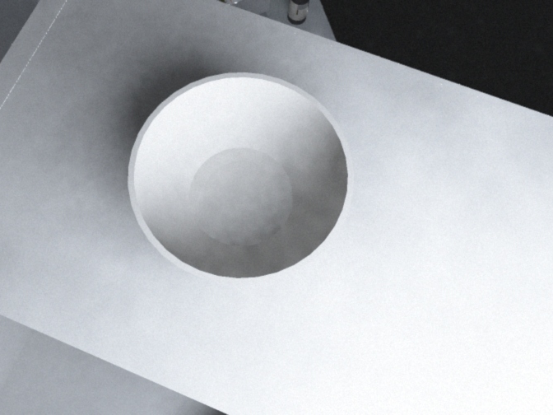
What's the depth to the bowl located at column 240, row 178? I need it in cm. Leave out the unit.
27.9
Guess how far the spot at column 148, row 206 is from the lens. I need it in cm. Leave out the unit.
24.4
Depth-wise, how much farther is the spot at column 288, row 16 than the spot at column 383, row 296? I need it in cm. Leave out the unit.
82.3
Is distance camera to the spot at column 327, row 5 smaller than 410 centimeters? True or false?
true
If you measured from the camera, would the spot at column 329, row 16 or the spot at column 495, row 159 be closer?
spot at column 495, row 159
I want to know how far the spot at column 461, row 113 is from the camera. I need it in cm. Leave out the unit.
30.6
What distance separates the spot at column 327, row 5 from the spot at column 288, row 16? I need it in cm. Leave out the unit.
104.5
